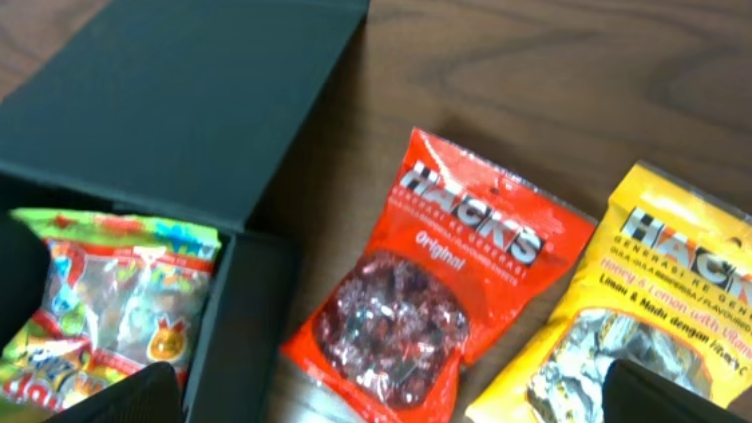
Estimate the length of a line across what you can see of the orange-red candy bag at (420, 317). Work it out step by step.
Actual size ≈ 16.1 cm
Edge pixels: (361, 416), (509, 172)
Size in the image = √((509 − 361)² + (416 − 172)²) = 285 px
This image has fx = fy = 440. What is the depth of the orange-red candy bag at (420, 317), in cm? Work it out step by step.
Distance = focal length × actual size / size in the image = 440 × 16.1 / 285 = 24.9 cm
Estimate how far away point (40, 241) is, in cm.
31.3
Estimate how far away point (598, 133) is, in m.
0.257
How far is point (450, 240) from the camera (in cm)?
24.2
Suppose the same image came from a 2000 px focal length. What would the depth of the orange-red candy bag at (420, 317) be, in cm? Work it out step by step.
Distance = focal length × actual size / size in the image = 2000 × 16.1 / 285 = 113.0 cm
